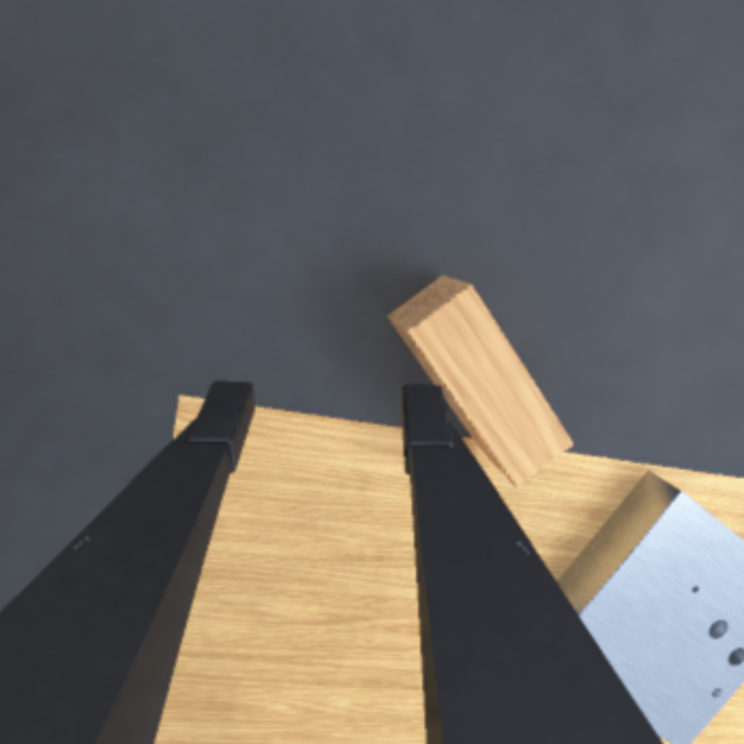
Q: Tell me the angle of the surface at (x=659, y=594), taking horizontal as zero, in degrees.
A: 0°
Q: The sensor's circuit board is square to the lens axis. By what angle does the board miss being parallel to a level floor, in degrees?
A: 17°
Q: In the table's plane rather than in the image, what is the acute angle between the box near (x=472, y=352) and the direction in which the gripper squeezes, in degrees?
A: 54°
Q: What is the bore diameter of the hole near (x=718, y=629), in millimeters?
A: 15 mm
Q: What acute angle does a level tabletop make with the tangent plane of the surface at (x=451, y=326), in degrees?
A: 0°
